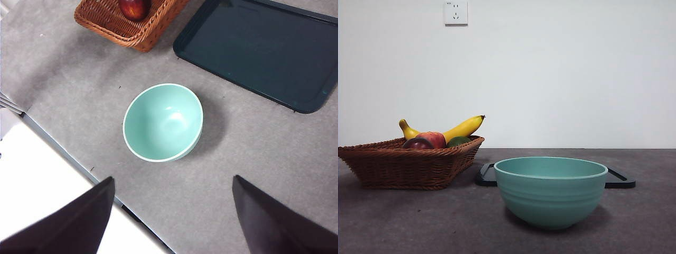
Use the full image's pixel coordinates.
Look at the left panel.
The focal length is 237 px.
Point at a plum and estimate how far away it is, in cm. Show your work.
Location: (133, 8)
Opposite edges: (121, 11), (149, 11)
Apparent size = 149 - 121 = 28 px
Real size ≈ 5.6 cm
Distance from the camera = focal length × real size / apparent size = 237 × 5.6 / 28 = 47.4 cm
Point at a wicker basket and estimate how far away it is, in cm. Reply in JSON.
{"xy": [113, 24], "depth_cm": 50.9}
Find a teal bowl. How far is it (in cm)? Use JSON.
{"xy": [163, 121], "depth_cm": 38.7}
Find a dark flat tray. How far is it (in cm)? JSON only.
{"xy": [263, 48], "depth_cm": 38.8}
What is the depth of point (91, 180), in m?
0.401
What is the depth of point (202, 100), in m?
0.393
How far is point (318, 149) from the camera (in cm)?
31.4
